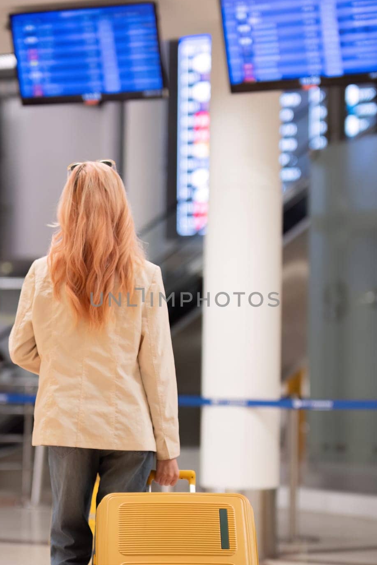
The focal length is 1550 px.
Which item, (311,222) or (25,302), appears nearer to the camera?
(25,302)

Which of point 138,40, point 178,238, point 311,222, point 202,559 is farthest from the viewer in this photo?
point 178,238

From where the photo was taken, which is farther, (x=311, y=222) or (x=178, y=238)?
(x=178, y=238)

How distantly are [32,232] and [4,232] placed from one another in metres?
0.54

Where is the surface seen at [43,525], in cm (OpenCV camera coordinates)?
(-120, 201, 1285)

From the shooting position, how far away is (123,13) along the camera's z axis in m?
9.83

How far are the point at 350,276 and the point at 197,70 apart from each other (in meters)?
11.4

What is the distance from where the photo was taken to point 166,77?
10028 millimetres

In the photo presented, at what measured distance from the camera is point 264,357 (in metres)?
10.7

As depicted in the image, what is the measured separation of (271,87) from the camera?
962cm

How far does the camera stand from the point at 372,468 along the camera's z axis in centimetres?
1719

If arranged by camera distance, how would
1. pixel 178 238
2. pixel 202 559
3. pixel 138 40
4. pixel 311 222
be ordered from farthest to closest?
pixel 178 238, pixel 311 222, pixel 138 40, pixel 202 559

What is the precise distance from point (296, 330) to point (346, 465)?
147 inches

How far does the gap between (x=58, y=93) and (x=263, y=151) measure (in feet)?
4.88

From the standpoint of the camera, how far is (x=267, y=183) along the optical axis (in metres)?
10.8

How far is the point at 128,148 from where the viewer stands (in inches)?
1112

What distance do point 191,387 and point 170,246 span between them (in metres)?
6.44

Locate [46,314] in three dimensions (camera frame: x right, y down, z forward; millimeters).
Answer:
(-507, 115, 5552)

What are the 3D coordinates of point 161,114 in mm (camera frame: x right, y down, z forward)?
(-491, -3084, 28576)

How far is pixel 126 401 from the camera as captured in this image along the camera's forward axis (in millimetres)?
5425

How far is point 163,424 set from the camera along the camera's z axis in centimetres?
552

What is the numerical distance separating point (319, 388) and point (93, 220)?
12.6 metres
